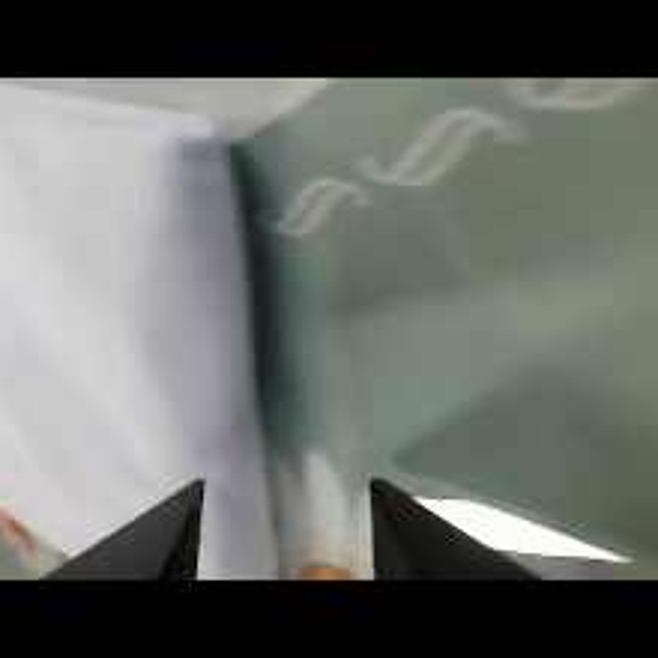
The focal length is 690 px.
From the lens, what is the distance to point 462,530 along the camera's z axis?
0.16m

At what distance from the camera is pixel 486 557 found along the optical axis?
0.465 ft

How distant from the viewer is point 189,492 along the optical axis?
0.583 feet

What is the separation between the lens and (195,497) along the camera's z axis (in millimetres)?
174

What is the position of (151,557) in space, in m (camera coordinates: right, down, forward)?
(-0.036, 0.047, 0.136)

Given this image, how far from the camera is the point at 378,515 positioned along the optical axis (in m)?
0.18

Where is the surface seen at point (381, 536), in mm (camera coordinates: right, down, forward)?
(14, 55, 180)

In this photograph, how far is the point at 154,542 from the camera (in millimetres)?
142

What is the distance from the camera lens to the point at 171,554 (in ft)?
0.49

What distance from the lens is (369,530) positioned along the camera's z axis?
0.634ft

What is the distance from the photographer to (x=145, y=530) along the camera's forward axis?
0.15 meters
